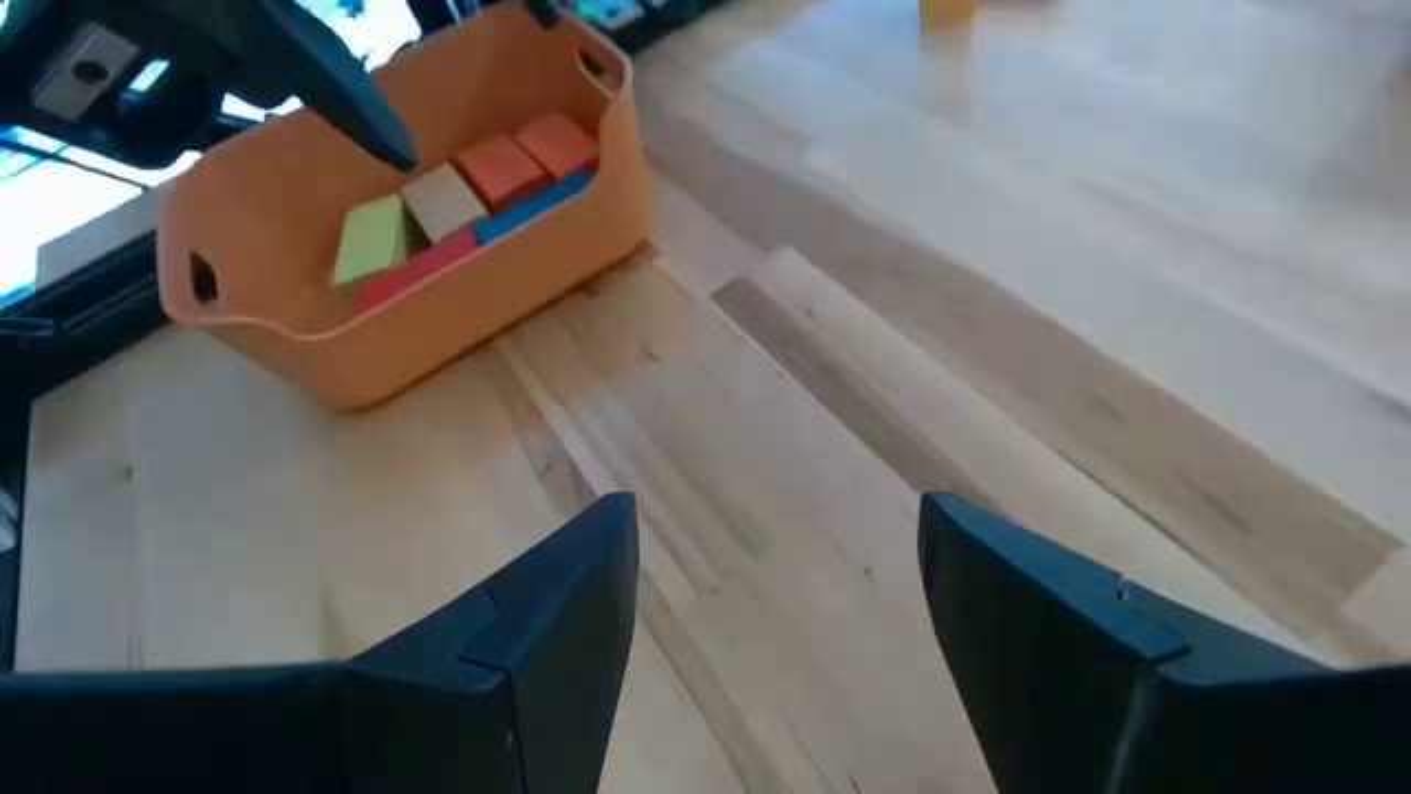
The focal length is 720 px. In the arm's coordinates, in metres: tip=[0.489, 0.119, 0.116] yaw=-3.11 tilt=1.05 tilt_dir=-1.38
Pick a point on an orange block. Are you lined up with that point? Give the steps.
Orange block: pixel (508, 177)
Going straight down, the gripper lands at: (873, 723)
Error right in the picture ~ -0.141 m
Error up in the picture ~ 0.251 m
Picture right, in the arm's axes = (cos(yaw), sin(yaw)) = (cos(-3.11), sin(-3.11)) = (-1.000, -0.032)
Picture up, in the arm's axes = (-sin(yaw), cos(yaw)) = (0.032, -1.000)
Move = error right * picture right + error up * picture up = -0.141 * (-1.000, -0.032) + 0.251 * (0.032, -1.000) = (0.149, -0.246) m
Goal = tip + move = (0.489, 0.119) + (0.149, -0.246) = (0.638, -0.127) m
Length of the move = sqrt(0.149**2 + (-0.246)**2) = 0.288 m
Lined up (within 0.02 m)? 0.288 >= 0.02, so no
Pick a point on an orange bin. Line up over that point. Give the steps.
Orange bin: pixel (261, 199)
Going straight down, the gripper lands at: (873, 723)
Error right in the picture ~ -0.261 m
Error up in the picture ~ 0.241 m
Picture right, in the arm's axes = (cos(yaw), sin(yaw)) = (cos(-3.11), sin(-3.11)) = (-1.000, -0.032)
Picture up, in the arm's axes = (-sin(yaw), cos(yaw)) = (0.032, -1.000)
Move = error right * picture right + error up * picture up = -0.261 * (-1.000, -0.032) + 0.241 * (0.032, -1.000) = (0.269, -0.233) m
Goal = tip + move = (0.489, 0.119) + (0.269, -0.233) = (0.758, -0.114) m
Length of the move = sqrt(0.269**2 + (-0.233)**2) = 0.356 m
Already lined up (within 0.02 m)? 0.356 >= 0.02, so no
